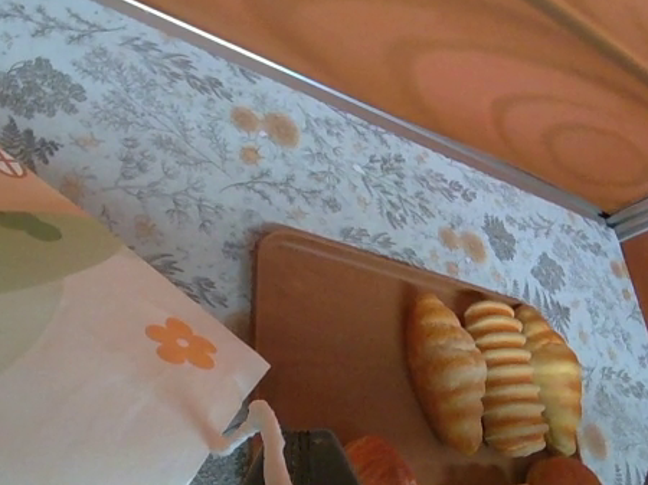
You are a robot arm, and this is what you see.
> Tell me the gap between the fingertips and the croissant located at <447, 363>. In cm, please. Tell me briefly.
40.2 centimetres from the fingertips.
> Estimate the straight-line distance from the gripper tips to the brown tray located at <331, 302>. In cm, please. Tell me briefly.
38.7 centimetres away.
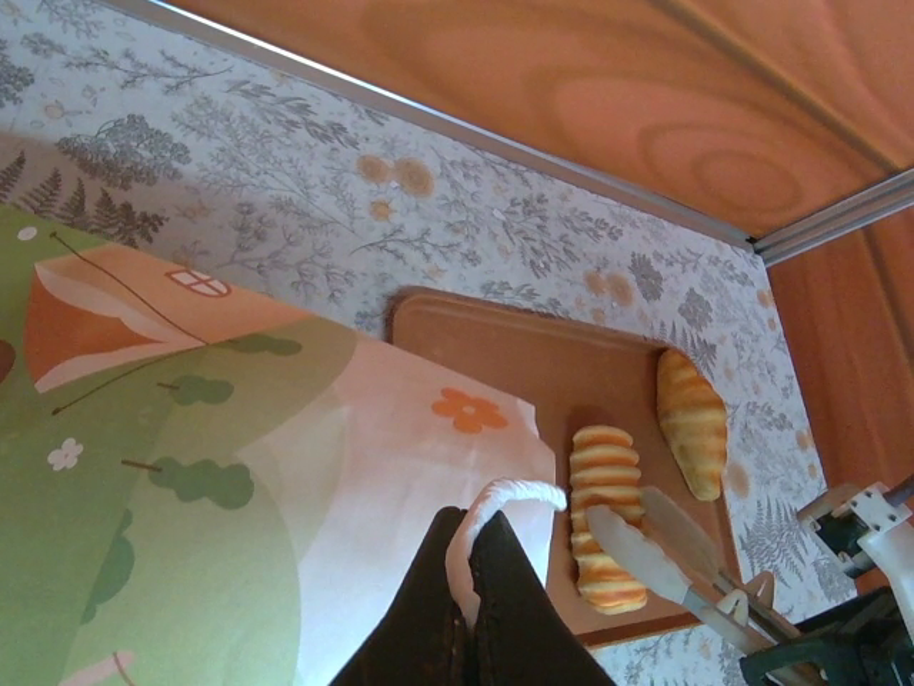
> Tell me the gap between the fingertips and the brown tray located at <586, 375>. In cm, please. Tell me briefly.
44.8 centimetres from the fingertips.
